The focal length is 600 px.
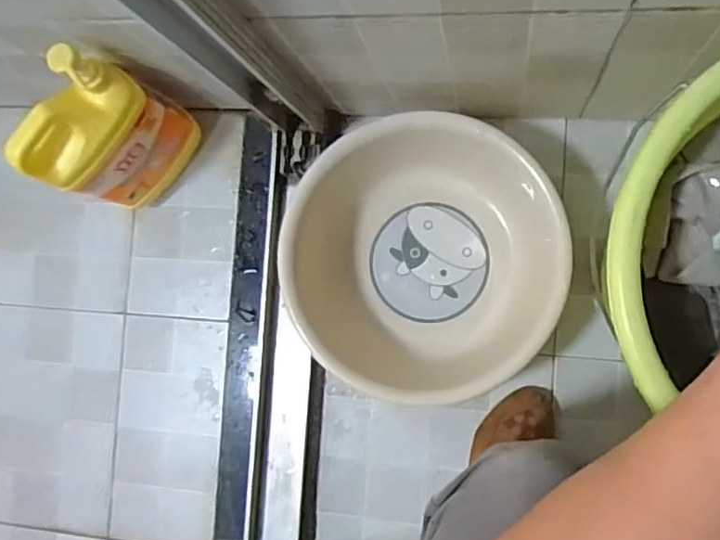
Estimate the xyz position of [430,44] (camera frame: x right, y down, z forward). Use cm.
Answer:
(6.6, -21.0, 55.4)

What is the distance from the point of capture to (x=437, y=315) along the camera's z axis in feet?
2.52

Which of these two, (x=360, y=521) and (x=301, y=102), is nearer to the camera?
(x=301, y=102)

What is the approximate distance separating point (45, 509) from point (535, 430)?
684mm

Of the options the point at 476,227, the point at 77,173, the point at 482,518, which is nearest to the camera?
the point at 482,518

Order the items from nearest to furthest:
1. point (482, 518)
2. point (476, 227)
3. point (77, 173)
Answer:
1. point (482, 518)
2. point (77, 173)
3. point (476, 227)

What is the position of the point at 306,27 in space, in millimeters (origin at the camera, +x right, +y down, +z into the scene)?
(-48, -221, 549)

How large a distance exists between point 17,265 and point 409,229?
62.8 cm

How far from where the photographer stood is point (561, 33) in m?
0.51

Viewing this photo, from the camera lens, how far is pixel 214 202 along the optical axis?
2.634ft

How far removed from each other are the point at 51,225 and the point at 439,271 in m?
0.64

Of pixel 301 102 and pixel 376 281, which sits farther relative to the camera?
pixel 376 281

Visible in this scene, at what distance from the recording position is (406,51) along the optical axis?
57.7 cm

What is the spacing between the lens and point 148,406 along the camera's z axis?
2.713 ft

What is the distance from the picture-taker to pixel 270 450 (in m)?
0.77

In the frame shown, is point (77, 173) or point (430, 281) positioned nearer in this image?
point (77, 173)

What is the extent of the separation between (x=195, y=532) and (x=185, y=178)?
456 millimetres

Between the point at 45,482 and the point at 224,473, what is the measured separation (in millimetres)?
289

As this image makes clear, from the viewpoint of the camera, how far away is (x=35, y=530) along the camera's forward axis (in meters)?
0.84

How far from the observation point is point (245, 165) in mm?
812

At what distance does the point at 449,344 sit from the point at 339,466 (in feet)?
0.70

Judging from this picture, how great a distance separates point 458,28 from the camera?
0.52m

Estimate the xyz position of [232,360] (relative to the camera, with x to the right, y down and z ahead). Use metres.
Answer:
(-0.166, 0.118, 0.799)
